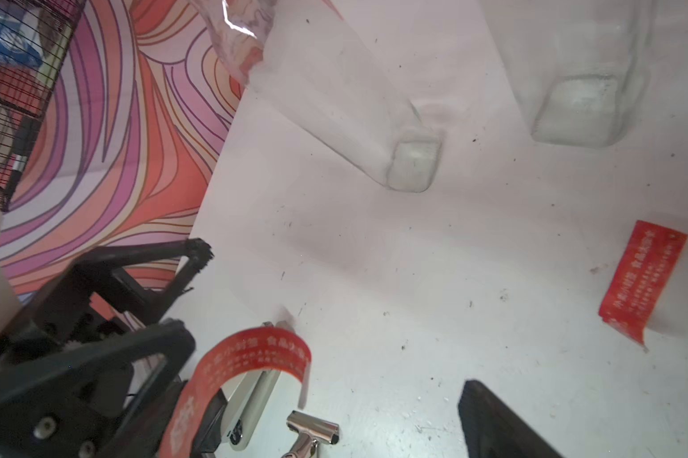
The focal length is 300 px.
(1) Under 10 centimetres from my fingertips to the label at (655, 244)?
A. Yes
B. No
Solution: B.
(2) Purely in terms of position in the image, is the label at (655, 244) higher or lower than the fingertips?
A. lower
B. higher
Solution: B.
